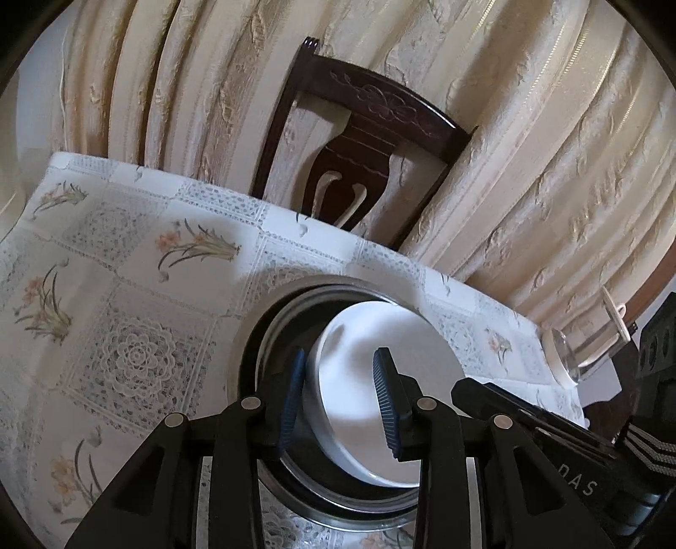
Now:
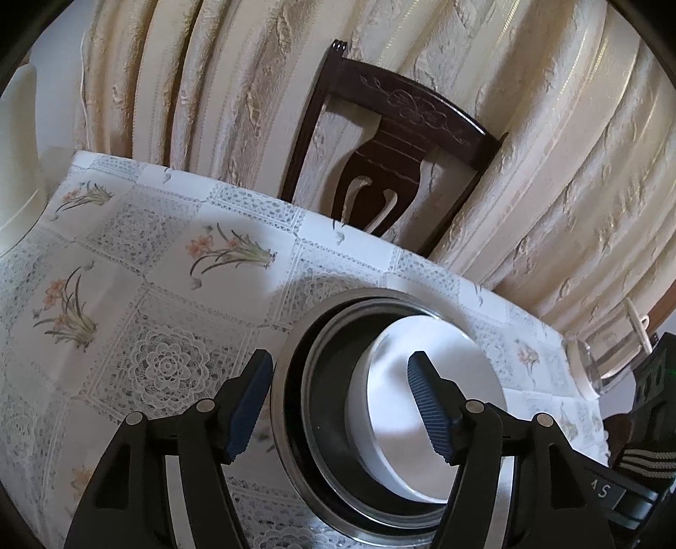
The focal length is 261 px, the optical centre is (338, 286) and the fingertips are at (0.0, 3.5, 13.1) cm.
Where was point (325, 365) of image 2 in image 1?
[281, 350]
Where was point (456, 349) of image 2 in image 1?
[411, 335]
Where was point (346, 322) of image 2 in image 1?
[301, 309]
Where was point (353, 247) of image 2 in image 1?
[316, 239]
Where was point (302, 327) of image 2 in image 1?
[257, 312]
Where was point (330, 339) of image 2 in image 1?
[284, 325]
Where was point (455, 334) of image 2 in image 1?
[412, 320]
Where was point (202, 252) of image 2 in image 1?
[170, 247]
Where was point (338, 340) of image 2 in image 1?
[294, 327]
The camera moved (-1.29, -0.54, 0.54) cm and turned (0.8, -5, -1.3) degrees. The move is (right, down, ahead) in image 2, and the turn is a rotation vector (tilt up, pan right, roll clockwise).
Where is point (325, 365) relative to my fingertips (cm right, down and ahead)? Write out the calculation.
In image 1: (281, 350)
Lens distortion: too large to triangulate
Depth ≈ 13.0 cm
Right of the camera ≈ -0.7 cm
Down from the camera ≈ 4.1 cm
From the fingertips = (right, down, depth) - fingertips = (-0.7, 4.1, 13.0) - (0.0, 3.5, 13.1) = (-0.7, 0.6, -0.1) cm
Between the fingers? yes
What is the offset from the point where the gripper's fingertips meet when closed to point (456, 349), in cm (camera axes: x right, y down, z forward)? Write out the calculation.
In image 1: (411, 335)
Lens distortion: too large to triangulate
Depth ≈ 15.9 cm
Right of the camera ≈ 8.0 cm
Down from the camera ≈ 4.3 cm
From the fingertips = (right, down, depth) - fingertips = (8.0, 4.3, 15.9) - (0.0, 3.5, 13.1) = (8.0, 0.8, 2.8) cm
Between the fingers? no
